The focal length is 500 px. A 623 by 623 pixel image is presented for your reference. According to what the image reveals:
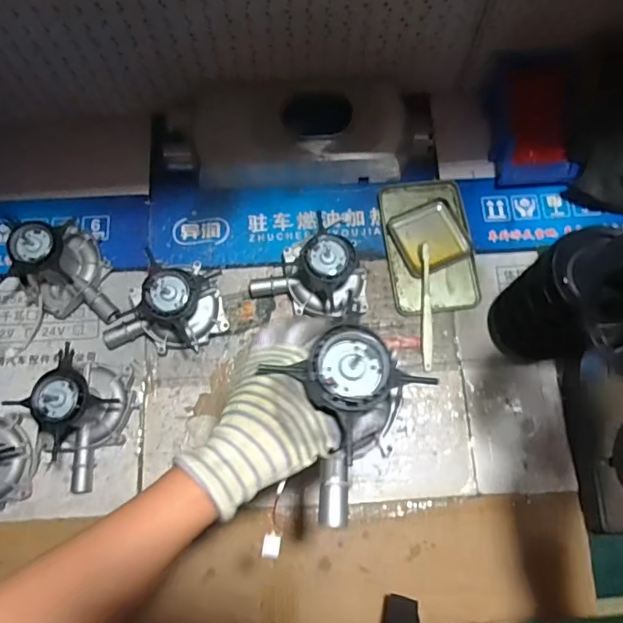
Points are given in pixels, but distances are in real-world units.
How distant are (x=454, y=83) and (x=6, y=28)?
1.967ft

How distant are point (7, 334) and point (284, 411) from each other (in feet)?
1.688

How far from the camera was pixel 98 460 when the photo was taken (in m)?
0.635

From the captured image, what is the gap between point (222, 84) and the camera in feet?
2.314

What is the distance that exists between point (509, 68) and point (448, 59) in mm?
85

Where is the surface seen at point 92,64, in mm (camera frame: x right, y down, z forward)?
(-295, -332, 673)

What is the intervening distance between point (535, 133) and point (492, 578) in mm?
591

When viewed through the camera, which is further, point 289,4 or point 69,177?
point 69,177

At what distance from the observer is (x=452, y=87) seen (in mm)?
742

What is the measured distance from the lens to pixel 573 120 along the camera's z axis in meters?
0.696

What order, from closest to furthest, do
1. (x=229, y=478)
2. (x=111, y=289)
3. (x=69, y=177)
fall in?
(x=229, y=478), (x=111, y=289), (x=69, y=177)

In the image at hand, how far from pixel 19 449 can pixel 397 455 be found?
47.0 centimetres

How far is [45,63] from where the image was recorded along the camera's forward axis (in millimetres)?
666

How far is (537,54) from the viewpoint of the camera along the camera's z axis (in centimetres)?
67.5

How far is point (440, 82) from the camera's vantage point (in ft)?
2.431

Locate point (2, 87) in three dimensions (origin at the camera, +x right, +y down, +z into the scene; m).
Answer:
(-0.432, -0.314, 0.701)

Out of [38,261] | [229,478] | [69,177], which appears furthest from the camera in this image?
[69,177]

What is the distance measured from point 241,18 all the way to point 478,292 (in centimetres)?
47.2

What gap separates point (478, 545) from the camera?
60.3 cm

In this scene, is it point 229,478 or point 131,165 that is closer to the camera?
point 229,478

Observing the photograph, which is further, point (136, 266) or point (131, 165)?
point (131, 165)

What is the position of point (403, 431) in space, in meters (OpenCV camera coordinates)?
(0.118, 0.154, 0.643)

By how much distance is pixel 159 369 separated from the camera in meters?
0.666
